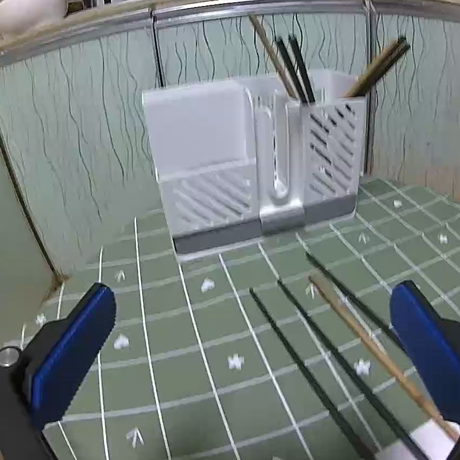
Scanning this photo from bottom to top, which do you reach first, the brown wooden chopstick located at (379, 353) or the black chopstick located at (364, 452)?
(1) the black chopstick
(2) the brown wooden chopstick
(1) the black chopstick
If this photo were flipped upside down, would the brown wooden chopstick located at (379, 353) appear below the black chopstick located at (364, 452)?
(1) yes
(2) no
(1) yes
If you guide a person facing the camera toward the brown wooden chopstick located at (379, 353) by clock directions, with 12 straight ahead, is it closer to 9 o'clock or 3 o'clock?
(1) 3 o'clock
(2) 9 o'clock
(2) 9 o'clock
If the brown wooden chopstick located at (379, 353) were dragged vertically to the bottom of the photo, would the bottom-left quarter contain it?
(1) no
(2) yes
(1) no
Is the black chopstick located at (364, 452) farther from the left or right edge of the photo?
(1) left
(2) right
(1) left
